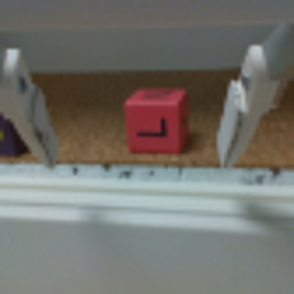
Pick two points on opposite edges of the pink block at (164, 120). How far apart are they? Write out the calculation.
True size ≈ 3.8 cm
Edges: (127, 120), (187, 120)
Apparent size = 187 - 127 = 60 px
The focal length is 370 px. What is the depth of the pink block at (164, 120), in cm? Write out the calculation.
Depth = focal length · true size / apparent size = 370 · 3.8 / 60 = 23.4 cm
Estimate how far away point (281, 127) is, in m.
0.27
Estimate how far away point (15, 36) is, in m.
0.54
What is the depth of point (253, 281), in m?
0.18
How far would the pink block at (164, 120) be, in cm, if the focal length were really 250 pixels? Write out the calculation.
Depth = focal length · true size / apparent size = 250 · 3.8 / 60 = 15.8 cm
